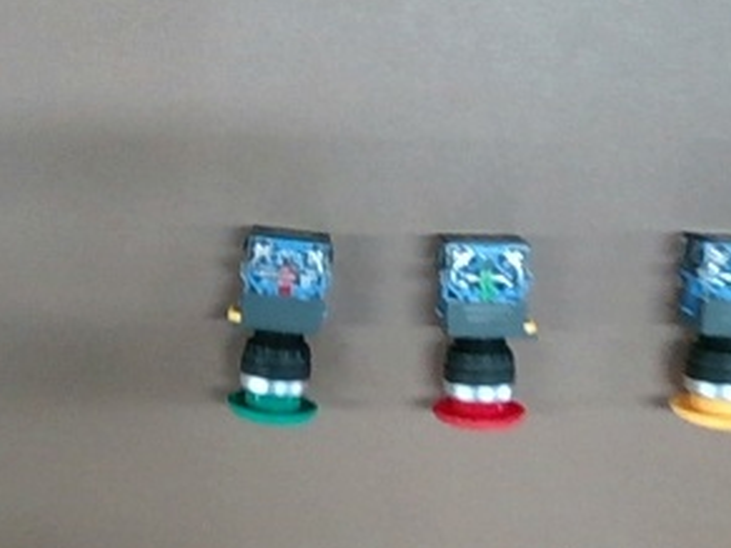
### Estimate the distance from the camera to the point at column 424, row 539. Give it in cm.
43.6 cm.

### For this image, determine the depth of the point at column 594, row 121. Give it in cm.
39.7 cm.

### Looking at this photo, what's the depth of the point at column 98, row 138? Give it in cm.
39.0 cm.

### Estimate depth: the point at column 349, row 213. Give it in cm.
40.2 cm.

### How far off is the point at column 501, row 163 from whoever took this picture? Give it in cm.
40.0 cm.

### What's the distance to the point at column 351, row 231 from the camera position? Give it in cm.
40.4 cm.

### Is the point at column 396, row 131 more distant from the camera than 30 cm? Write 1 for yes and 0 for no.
1

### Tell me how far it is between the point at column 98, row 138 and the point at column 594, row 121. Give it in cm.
20.2 cm.

